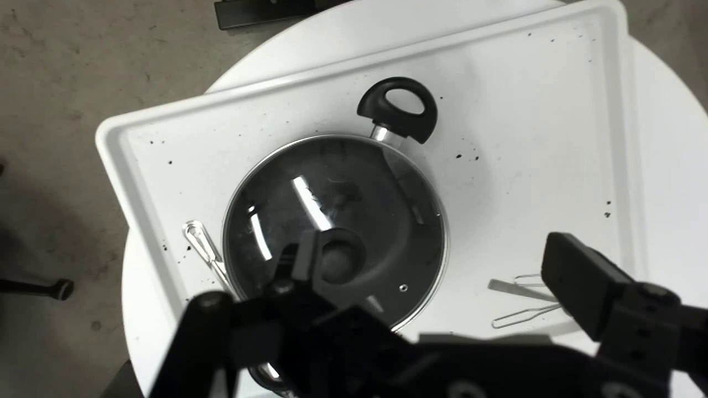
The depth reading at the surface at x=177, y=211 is 22.1 inches.
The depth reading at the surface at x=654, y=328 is 3.7 inches.
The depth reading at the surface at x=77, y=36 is 50.1 inches.
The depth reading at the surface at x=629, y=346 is 3.4 inches.
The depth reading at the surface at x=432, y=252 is 18.5 inches.
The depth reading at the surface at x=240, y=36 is 50.3 inches.
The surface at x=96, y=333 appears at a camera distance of 59.6 inches.
